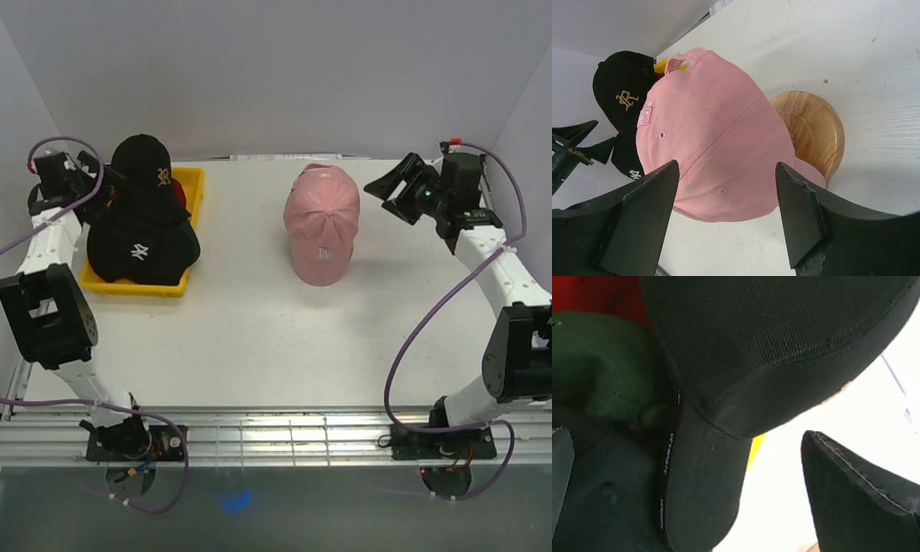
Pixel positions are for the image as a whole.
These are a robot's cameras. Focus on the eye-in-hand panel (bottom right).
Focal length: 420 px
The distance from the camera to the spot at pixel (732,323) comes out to 15.3 centimeters.
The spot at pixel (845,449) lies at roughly 12.6 centimeters from the camera.
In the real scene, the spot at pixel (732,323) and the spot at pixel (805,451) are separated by 5.3 centimeters, point to point.
